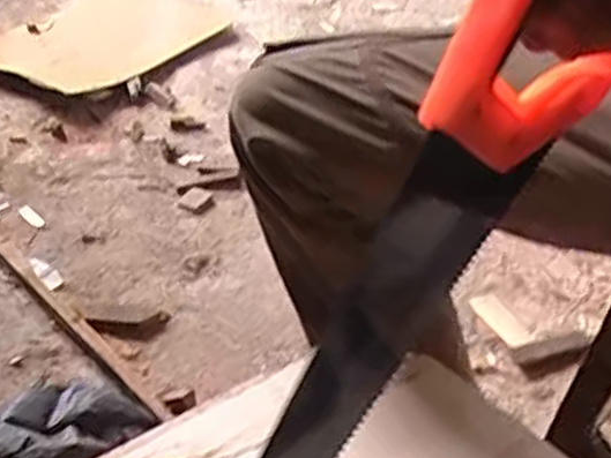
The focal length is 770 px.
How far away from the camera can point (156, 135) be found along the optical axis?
1.385 meters

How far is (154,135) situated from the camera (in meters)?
1.381

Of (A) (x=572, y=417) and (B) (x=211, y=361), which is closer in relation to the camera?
(A) (x=572, y=417)

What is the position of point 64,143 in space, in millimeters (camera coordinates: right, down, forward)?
(-437, -155, 1347)

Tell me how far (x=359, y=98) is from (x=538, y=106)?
0.776 ft

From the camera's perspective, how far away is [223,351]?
100.7cm

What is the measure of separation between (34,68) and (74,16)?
0.317 meters

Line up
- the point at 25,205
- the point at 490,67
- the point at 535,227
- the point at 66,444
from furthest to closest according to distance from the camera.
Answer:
the point at 25,205
the point at 66,444
the point at 535,227
the point at 490,67

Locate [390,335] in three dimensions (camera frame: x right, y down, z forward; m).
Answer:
(0.068, 0.088, 0.664)

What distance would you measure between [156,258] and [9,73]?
60.3 centimetres

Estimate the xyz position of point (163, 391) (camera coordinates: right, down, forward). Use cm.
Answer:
(-17.6, 20.1, 94.0)

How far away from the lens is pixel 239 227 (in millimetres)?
1201

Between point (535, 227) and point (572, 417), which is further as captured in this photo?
point (572, 417)

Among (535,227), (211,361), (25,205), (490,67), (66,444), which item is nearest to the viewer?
(490,67)

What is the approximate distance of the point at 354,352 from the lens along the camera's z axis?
0.657m

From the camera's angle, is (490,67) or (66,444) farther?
(66,444)

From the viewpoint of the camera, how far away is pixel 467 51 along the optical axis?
1.019 ft

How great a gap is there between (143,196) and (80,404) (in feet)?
1.796

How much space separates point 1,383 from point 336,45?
1.858 ft

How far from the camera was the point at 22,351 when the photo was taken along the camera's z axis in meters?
0.928

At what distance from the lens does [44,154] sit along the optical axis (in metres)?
1.311

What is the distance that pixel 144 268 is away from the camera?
3.665ft

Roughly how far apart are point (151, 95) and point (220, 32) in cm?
34.3
